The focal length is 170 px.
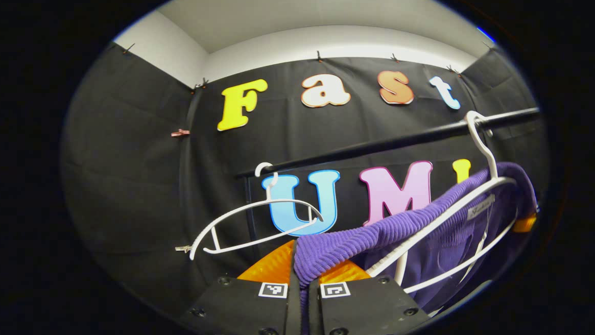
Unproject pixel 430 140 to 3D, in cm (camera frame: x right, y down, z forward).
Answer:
(15.6, -3.5, 14.2)

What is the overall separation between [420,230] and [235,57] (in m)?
1.677

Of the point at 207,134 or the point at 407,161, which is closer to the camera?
the point at 407,161

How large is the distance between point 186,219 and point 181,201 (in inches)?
5.01

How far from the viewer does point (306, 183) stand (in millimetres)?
669

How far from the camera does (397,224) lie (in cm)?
9.9

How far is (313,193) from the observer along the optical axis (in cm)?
65.6

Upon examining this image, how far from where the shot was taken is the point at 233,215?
0.743m

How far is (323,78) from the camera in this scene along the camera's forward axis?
735 mm

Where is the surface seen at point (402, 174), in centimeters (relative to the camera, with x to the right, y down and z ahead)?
(43.7, 3.5, 58.3)

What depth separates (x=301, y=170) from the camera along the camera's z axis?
0.681m

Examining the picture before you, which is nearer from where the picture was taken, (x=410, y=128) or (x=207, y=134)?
(x=410, y=128)

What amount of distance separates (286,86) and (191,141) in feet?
2.208

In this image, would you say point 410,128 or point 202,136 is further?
point 202,136

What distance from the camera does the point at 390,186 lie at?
0.597 meters

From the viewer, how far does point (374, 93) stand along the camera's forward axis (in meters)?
0.663

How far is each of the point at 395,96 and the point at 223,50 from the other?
5.491ft

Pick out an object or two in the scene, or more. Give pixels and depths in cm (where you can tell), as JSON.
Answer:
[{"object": "empty hanger", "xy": [252, 223]}, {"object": "black rail", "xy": [384, 144], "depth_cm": 18.5}, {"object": "purple sweater", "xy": [415, 223], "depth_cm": 9.5}]
